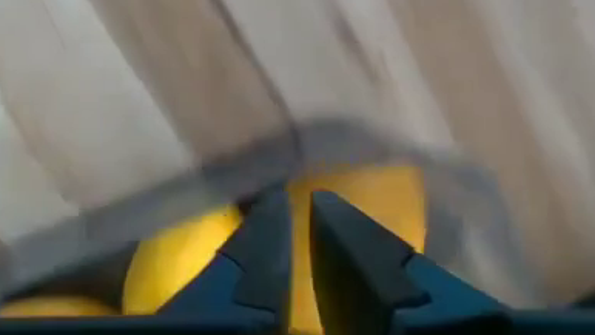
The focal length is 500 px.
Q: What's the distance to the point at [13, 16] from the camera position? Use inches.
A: 6.9 in
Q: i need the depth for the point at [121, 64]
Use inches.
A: 7.4 in
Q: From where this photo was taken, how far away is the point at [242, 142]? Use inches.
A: 8.1 in
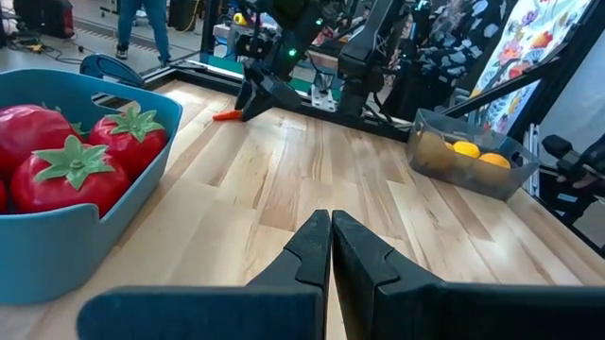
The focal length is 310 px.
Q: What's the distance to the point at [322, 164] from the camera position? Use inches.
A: 18.0 in
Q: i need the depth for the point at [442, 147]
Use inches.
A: 19.8 in
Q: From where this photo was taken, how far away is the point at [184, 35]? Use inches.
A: 205.2 in
